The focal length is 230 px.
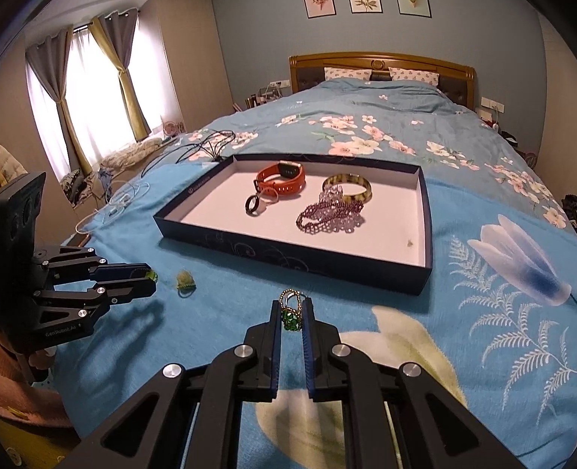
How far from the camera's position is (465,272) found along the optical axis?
0.533 ft

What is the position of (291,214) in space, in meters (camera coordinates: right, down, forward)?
(0.004, -0.022, 0.260)

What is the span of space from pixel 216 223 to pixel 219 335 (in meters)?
0.15

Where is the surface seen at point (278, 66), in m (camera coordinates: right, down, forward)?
(-0.112, -1.873, 2.070)

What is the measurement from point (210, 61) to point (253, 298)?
3.00 meters

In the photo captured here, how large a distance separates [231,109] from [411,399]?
320.6 cm

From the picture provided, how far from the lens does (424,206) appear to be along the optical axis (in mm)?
206

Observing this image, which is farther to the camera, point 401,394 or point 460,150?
point 460,150

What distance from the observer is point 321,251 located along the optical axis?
16.9 cm

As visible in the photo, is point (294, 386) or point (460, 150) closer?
point (294, 386)

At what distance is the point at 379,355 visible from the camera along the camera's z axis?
12.7cm

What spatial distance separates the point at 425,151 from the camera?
23.82 inches

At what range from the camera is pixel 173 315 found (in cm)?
17.6

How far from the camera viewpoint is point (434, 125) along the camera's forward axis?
0.83m

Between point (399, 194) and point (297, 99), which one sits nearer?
point (399, 194)

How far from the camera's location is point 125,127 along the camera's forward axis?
185.8cm

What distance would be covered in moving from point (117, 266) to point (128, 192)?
0.36 m
